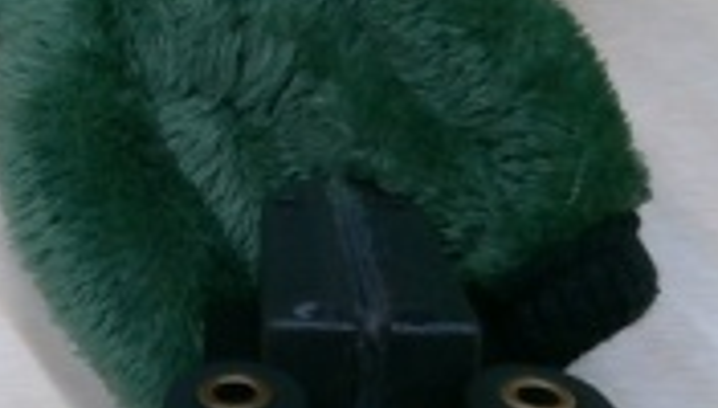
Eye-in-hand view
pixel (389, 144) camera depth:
0.092 m.
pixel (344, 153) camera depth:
0.093 m.
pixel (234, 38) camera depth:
0.092 m.
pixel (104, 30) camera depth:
0.092 m.
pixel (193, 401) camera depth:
0.067 m.
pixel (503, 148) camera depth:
0.089 m.
